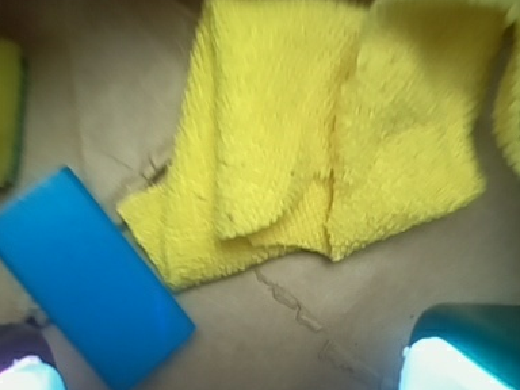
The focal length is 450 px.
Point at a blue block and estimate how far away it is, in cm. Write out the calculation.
Location: (54, 236)
Endpoints: (21, 196), (157, 365)
Size in the image = √((157 - 21)² + (365 - 196)²) = 217 px
Physical size ≈ 5.9 cm
Depth = focal length × physical size / size in the image = 450 × 5.9 / 217 = 12.2 cm
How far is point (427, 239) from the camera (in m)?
0.139
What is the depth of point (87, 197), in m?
0.123
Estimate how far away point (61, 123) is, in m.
0.148
